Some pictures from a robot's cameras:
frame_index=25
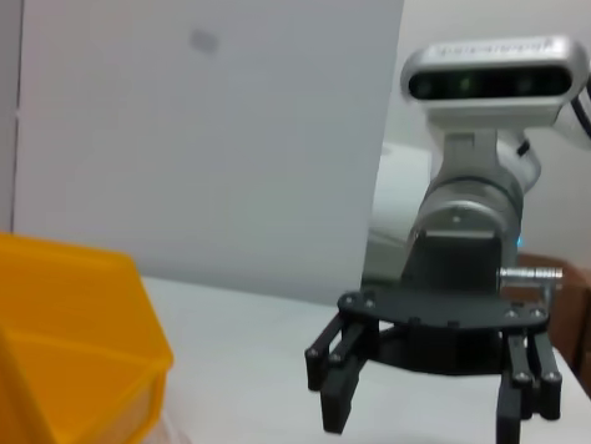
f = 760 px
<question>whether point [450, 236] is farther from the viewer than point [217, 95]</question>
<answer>No.</answer>
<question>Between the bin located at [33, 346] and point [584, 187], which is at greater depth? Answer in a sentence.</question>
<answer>Depth comparison of the bin located at [33, 346] and point [584, 187]: the farther is point [584, 187].</answer>
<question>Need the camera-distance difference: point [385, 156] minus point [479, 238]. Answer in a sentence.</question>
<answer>Along the depth axis, point [385, 156] lies beyond point [479, 238] by 237 cm.</answer>
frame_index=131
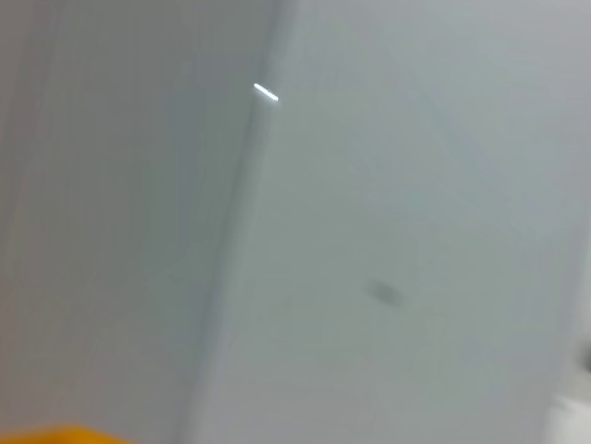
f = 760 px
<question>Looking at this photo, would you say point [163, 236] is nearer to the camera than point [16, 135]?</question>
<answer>No.</answer>
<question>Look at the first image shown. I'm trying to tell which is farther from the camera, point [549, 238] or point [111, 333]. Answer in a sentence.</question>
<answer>Of point [549, 238] and point [111, 333], the more remote from the camera is point [549, 238].</answer>
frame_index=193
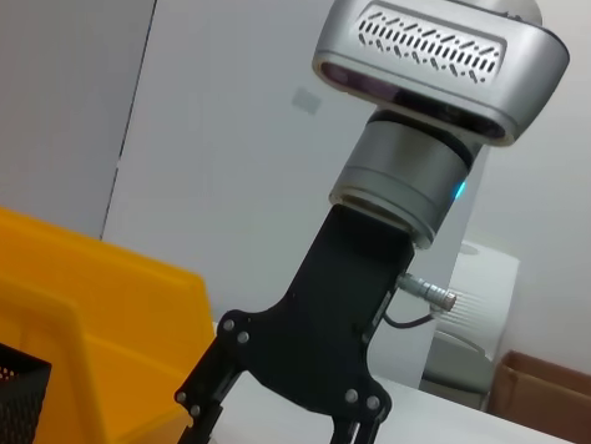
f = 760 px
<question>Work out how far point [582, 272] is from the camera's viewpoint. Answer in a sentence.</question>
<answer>The camera sees point [582, 272] at a depth of 279 cm.</answer>
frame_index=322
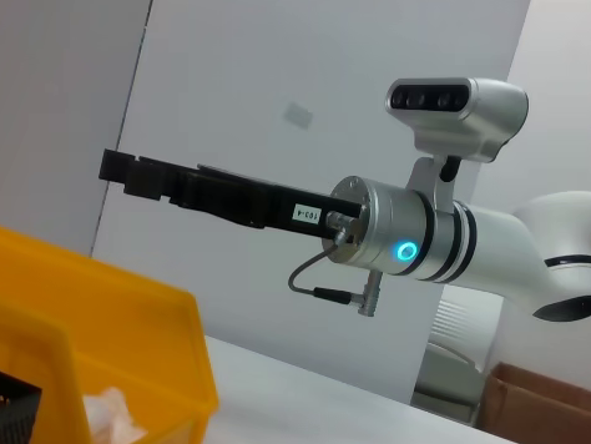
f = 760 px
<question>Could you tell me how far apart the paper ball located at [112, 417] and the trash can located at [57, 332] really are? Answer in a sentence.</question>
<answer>The Euclidean distance from the paper ball located at [112, 417] to the trash can located at [57, 332] measures 14 cm.</answer>
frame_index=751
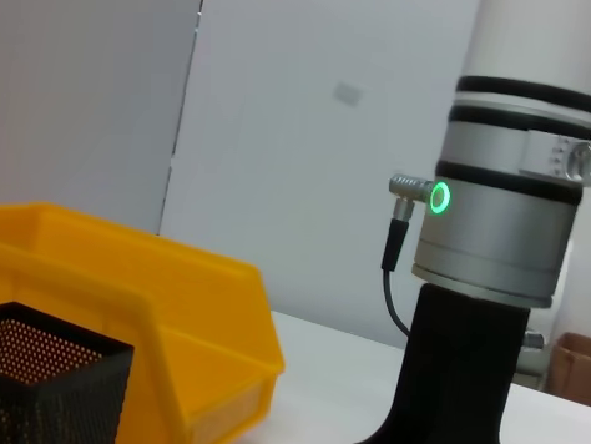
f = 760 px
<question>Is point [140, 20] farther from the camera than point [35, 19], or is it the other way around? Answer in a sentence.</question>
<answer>Ranking point [140, 20] and point [35, 19] by depth, the farther comes out as point [140, 20].</answer>
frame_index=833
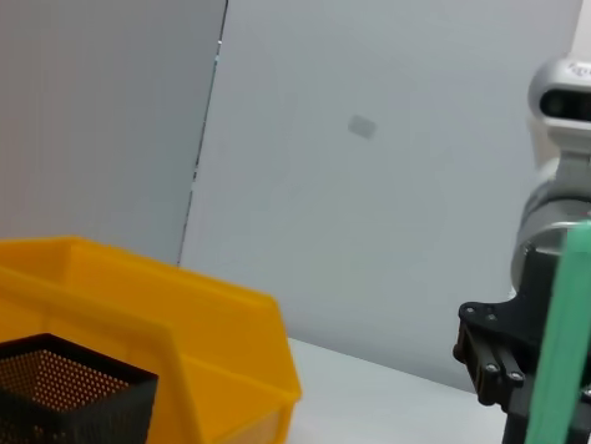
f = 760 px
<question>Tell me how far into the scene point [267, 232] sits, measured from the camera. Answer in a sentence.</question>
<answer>The camera sees point [267, 232] at a depth of 95 cm.</answer>
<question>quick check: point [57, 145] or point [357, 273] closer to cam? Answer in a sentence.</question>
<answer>Of point [357, 273] and point [57, 145], the one nearer the lens is point [57, 145].</answer>
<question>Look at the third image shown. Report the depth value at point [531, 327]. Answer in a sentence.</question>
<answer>Point [531, 327] lies at roughly 282 cm from the camera.</answer>
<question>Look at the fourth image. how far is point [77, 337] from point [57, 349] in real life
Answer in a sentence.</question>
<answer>The vector from point [57, 349] to point [77, 337] has a length of 15 cm.</answer>
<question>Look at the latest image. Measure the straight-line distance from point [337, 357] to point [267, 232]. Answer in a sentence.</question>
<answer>Point [337, 357] and point [267, 232] sit about 18 cm from each other.</answer>
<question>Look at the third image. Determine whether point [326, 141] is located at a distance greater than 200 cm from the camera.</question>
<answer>No.</answer>
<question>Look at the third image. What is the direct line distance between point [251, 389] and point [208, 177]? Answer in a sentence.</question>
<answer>The distance of point [251, 389] from point [208, 177] is about 30 cm.</answer>
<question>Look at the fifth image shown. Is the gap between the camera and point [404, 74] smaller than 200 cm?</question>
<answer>Yes.</answer>
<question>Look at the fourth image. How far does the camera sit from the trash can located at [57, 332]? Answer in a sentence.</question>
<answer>Relative to the camera, the trash can located at [57, 332] sits at a depth of 34 cm.</answer>
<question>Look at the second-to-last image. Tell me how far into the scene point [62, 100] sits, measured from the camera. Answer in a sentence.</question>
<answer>Looking through the camera, point [62, 100] is about 70 cm away.</answer>
